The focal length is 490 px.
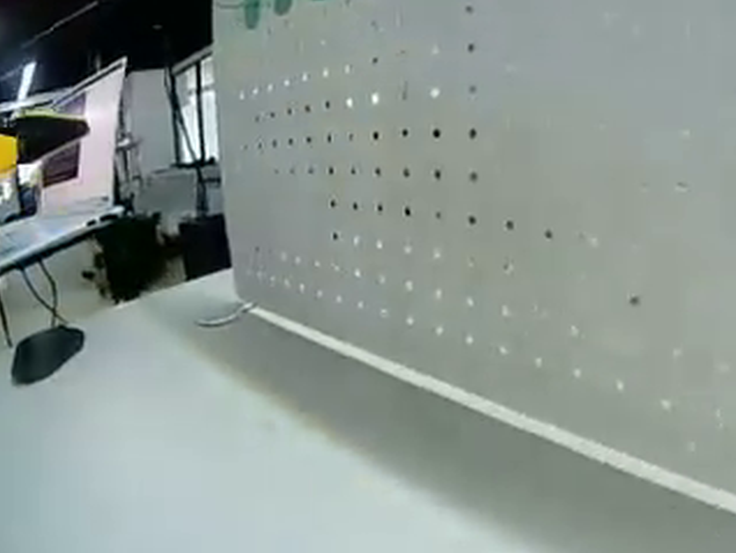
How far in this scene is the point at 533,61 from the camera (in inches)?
8.95

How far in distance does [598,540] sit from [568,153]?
7.53 inches

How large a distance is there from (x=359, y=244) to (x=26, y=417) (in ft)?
1.064

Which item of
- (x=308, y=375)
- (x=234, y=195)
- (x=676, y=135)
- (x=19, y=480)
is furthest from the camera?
(x=234, y=195)

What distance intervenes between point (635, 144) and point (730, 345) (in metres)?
0.105

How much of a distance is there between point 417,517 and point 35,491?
0.252m

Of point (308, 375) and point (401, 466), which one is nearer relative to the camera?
point (401, 466)

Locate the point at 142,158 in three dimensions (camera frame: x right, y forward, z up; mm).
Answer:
(-2711, 5377, 1506)

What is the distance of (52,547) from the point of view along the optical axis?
0.663 feet

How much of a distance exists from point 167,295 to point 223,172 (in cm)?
21.6

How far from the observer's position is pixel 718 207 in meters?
0.175

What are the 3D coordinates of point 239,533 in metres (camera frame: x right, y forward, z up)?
(-0.068, 0.218, -0.126)

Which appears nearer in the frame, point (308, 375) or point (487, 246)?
point (487, 246)

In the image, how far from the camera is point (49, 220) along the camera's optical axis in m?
0.752

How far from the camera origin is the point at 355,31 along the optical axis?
31.3 centimetres

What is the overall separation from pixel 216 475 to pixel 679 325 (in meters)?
0.267

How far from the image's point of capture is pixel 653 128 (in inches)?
7.50

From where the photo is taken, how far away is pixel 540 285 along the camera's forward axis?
25.7 centimetres

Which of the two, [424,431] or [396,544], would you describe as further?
[424,431]

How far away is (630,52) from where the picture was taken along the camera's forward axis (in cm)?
18.9

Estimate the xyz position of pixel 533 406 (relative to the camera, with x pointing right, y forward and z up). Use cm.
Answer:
(10.0, 27.7, -7.7)

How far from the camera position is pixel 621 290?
0.725ft

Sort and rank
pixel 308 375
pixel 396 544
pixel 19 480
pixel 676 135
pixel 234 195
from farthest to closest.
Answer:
pixel 234 195 → pixel 308 375 → pixel 19 480 → pixel 396 544 → pixel 676 135
